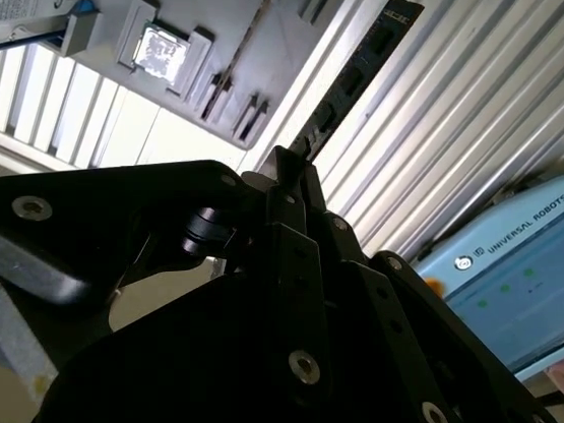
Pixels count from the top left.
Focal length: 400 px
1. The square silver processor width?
0.035 metres
